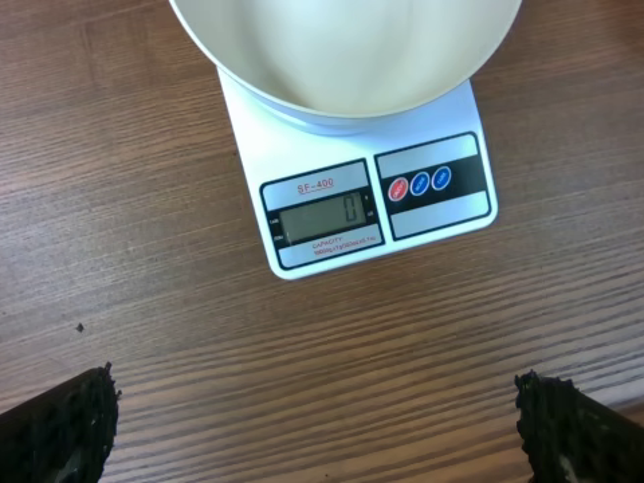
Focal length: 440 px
the scale at (374, 201) lateral position vs fingertips - Right: 0.029 m.
the bowl at (341, 55) lateral position vs fingertips - Right: 0.008 m.
the bowl at (341, 55) ahead of fingertips along the gripper's pointing direction - 0.205 m.
Cam-frame gripper up/down to face the bowl at (341, 55) - Up.
